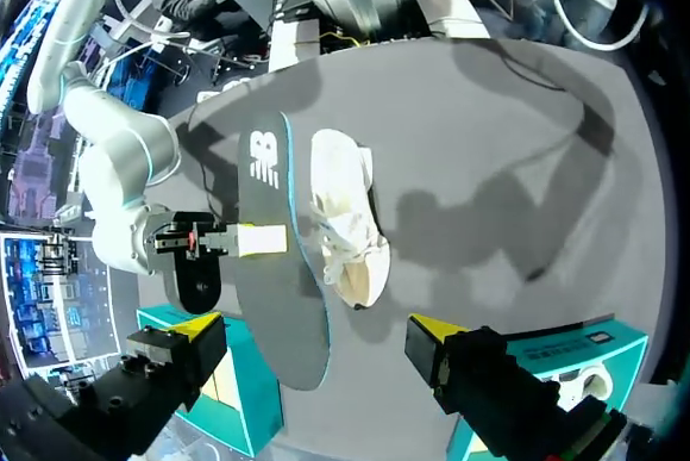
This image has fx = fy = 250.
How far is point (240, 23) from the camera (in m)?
1.03
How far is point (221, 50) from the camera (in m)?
1.42
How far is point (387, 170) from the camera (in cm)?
43.4
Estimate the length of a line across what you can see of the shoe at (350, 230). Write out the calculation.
Actual span ≈ 27.5 cm
Endpoints: (334, 130), (363, 306)
Span in pixels = √((363 − 334)² + (306 − 130)²) = 178 px
